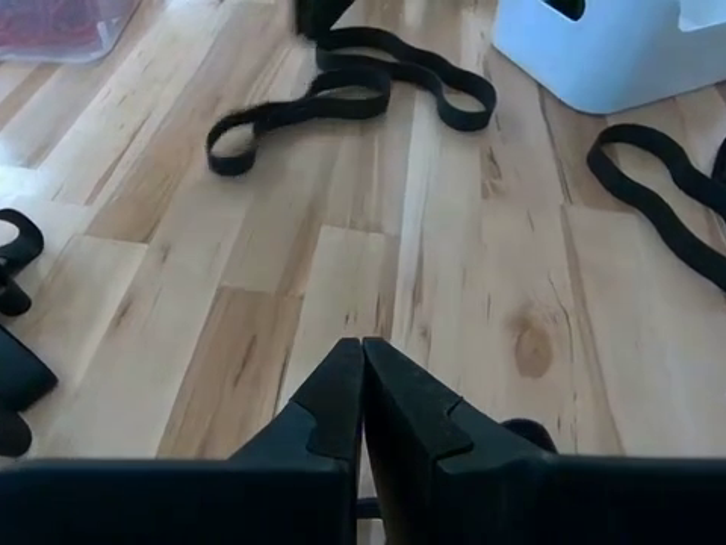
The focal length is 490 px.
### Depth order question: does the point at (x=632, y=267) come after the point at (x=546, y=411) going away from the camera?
Yes

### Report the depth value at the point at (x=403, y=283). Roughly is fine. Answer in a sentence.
I'd estimate 25 centimeters.

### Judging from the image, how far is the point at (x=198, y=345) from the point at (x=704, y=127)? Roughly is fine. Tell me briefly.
approx 36 centimeters

